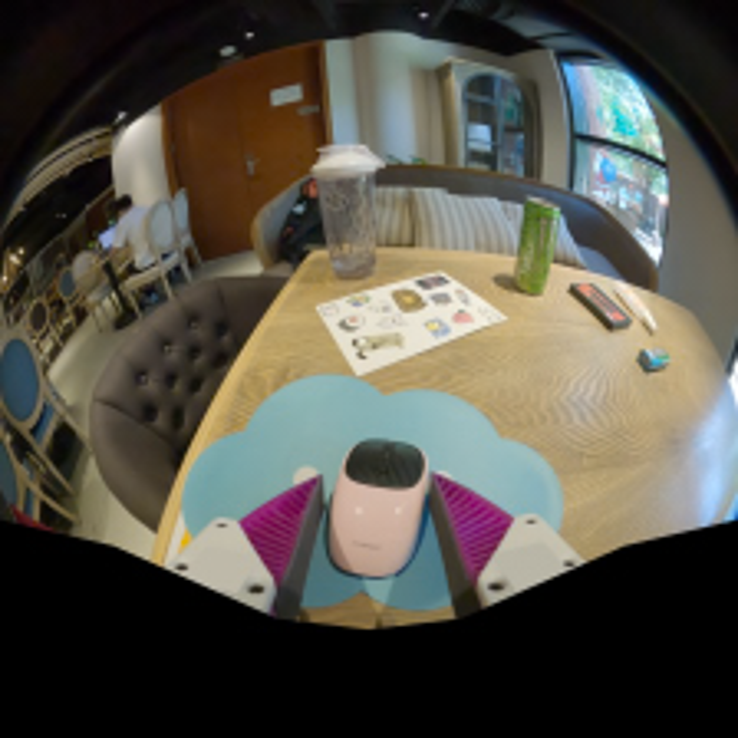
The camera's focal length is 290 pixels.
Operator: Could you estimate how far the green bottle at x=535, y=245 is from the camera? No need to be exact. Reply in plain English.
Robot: The range from the camera to the green bottle at x=535, y=245 is 13 inches.
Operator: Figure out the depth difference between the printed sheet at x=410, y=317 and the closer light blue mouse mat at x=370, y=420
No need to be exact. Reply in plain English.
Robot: The range offset of the printed sheet at x=410, y=317 beyond the light blue mouse mat at x=370, y=420 is 4 inches.
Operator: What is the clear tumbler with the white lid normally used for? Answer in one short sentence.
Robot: It is normally used for holding drinks.
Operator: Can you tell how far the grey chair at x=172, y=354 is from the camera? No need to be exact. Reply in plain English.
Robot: The grey chair at x=172, y=354 lies at roughly 21 inches from the camera.
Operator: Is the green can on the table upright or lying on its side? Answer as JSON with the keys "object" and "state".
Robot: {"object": "green can", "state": "upright"}
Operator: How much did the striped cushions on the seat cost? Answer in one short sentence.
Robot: I can't tell what the cushions cost from the photo.
